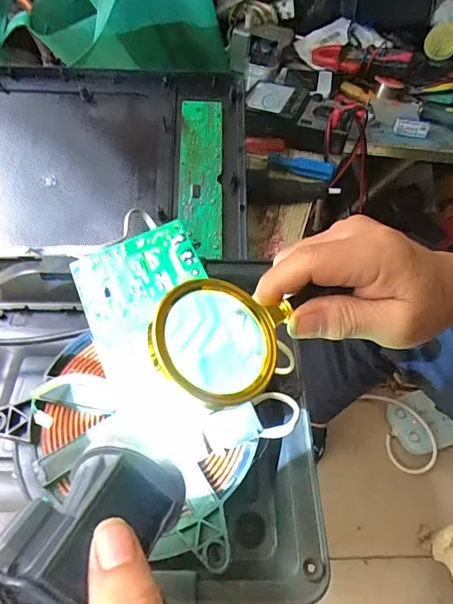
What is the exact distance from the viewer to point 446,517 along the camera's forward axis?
2.568ft

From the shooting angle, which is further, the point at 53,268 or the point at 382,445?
the point at 382,445

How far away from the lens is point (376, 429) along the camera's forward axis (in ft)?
2.82

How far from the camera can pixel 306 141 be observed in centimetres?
61.0

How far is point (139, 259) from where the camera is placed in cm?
32.0

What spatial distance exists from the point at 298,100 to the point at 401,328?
50.9 centimetres

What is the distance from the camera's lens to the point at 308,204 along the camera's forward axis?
1.766ft

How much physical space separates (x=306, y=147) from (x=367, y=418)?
55.0 cm

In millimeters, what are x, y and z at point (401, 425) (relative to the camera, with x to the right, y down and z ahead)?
(347, 246, 852)

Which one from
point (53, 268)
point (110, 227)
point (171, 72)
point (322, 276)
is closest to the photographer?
point (322, 276)

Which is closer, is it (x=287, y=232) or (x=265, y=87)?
(x=287, y=232)

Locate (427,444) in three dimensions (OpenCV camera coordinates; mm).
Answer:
(385, 273, 822)

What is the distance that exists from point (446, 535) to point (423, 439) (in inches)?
6.63

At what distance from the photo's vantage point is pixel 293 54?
0.79 meters

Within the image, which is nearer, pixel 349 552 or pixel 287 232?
pixel 287 232

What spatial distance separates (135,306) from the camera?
312 mm

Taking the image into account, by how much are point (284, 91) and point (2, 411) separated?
1.995ft

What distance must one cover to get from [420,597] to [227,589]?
62.1cm

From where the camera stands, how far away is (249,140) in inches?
24.29

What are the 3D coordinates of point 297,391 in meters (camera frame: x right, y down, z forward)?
(0.056, 0.071, 0.339)

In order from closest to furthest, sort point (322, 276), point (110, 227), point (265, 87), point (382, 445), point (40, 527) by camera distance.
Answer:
1. point (40, 527)
2. point (322, 276)
3. point (110, 227)
4. point (265, 87)
5. point (382, 445)

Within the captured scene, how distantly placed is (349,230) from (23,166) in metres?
0.40

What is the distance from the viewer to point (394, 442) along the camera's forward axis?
2.750ft
